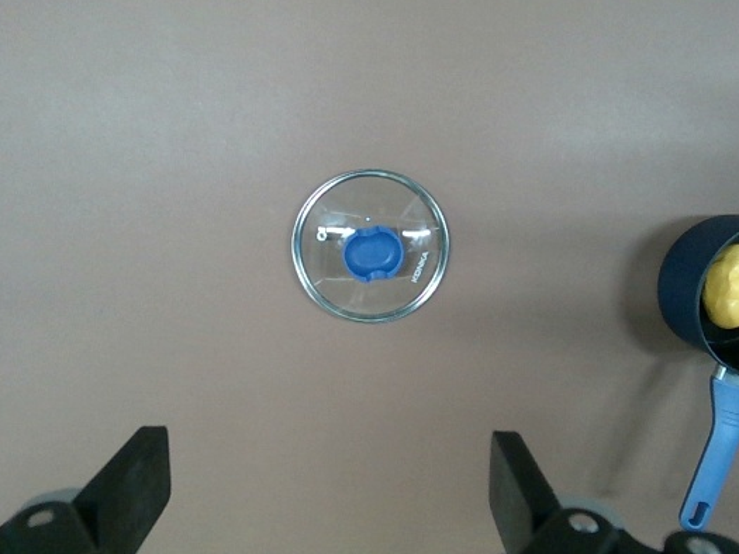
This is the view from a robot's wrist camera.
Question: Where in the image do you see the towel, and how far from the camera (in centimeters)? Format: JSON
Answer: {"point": null, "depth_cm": null}

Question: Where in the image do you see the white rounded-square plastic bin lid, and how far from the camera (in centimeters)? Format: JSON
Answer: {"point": null, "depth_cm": null}

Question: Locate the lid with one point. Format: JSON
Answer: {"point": [370, 246]}

